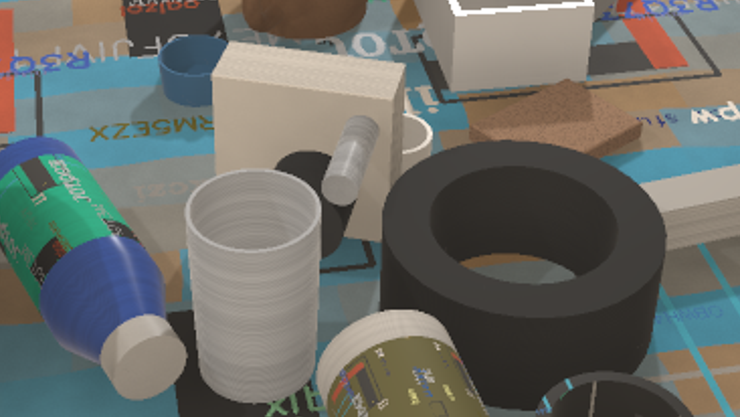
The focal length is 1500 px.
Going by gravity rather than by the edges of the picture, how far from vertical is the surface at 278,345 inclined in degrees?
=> 2
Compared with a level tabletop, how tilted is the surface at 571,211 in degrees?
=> 90
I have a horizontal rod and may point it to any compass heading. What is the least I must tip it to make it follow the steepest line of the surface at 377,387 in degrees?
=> 31
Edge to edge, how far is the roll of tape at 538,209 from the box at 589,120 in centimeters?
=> 3.0
